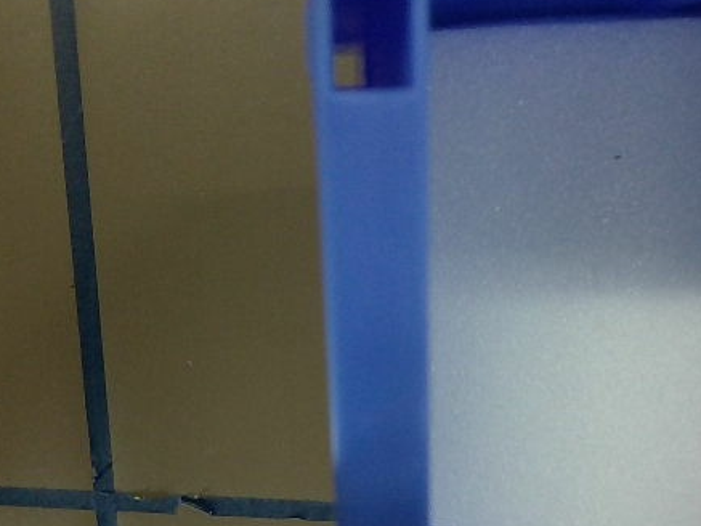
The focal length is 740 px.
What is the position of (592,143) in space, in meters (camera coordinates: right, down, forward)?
(0.089, -0.044, 0.274)

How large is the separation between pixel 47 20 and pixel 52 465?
199 mm

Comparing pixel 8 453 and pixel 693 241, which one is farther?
pixel 8 453

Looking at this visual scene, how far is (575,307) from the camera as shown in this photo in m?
0.286

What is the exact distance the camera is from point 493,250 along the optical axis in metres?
0.284

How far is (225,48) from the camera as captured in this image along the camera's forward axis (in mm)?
306

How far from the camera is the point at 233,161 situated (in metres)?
0.313

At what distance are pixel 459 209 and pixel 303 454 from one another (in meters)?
0.135

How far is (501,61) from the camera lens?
0.890 ft

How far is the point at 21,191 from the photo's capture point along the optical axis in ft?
1.062

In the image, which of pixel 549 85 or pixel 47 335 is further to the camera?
pixel 47 335

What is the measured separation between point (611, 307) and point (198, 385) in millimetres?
180

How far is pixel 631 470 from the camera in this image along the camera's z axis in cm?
30.0

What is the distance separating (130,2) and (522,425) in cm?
23.3

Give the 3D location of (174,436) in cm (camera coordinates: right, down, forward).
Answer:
(-8.1, 8.0, 33.8)

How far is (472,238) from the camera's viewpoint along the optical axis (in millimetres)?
283

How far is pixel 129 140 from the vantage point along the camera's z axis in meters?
0.316

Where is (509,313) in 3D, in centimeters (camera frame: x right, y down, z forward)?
(6.2, 2.0, 28.8)

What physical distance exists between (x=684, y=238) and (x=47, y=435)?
0.948ft

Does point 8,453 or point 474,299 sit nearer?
point 474,299
